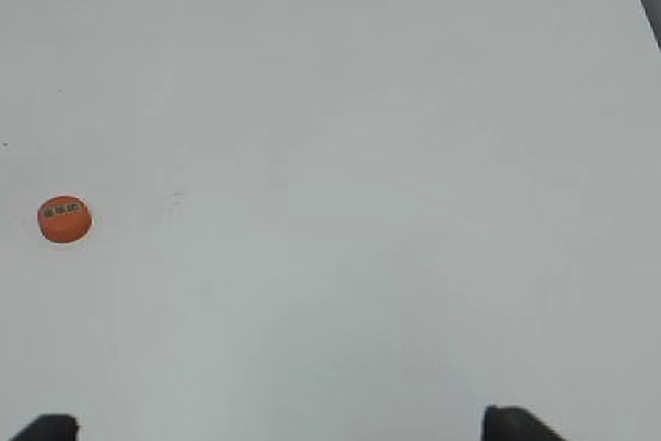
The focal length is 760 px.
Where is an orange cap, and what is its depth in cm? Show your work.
Position in the image: (63, 215)
Opposite edges: (41, 230), (87, 207)
Size in pixels = √((87 - 41)² + (230 - 207)²) = 51 px
True size ≈ 3.0 cm
Depth = focal length × true size / size in pixels = 760 × 3.0 / 51 = 44.7 cm
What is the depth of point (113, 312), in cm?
42.7
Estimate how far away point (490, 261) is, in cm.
45.3
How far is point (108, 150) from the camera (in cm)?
50.5
